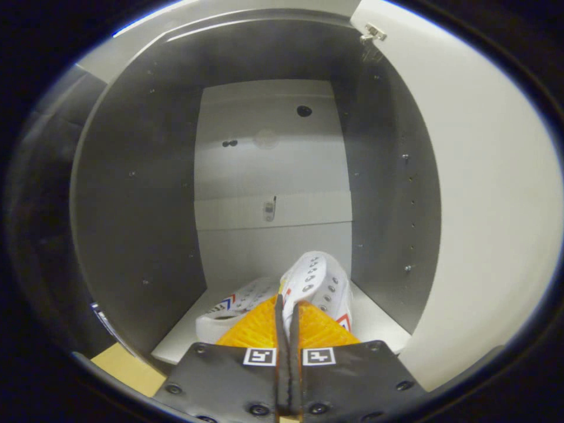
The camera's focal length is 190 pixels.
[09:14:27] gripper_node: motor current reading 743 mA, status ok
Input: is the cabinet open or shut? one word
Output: open
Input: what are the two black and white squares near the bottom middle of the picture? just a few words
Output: printed square markers
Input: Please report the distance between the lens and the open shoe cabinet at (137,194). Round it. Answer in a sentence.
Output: The open shoe cabinet at (137,194) sits about 20 cm away.
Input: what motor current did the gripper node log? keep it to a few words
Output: 743 mA
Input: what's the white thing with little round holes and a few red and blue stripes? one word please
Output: shoe
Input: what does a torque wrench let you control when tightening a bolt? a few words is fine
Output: how tight it gets
